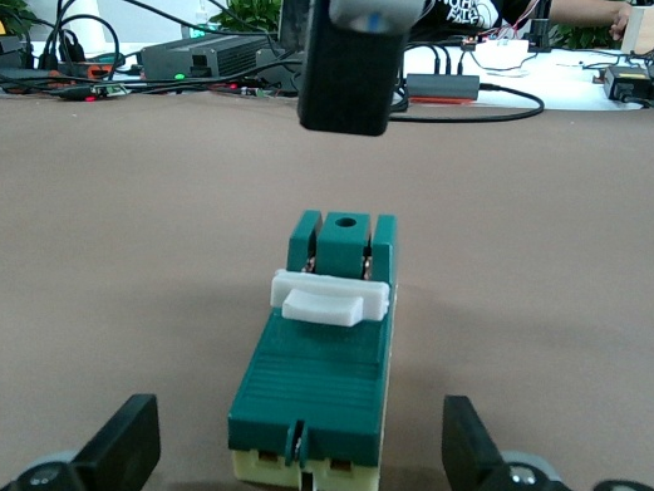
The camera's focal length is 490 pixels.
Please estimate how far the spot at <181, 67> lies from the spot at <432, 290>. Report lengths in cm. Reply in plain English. Estimated: 59.9 centimetres.
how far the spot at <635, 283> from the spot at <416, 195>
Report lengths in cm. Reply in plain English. The distance is about 15.1 centimetres.
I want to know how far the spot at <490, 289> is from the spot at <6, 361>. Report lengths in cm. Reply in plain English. Roughly 21.7 centimetres in a straight line.
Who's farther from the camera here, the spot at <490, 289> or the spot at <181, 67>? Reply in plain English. Farther: the spot at <181, 67>
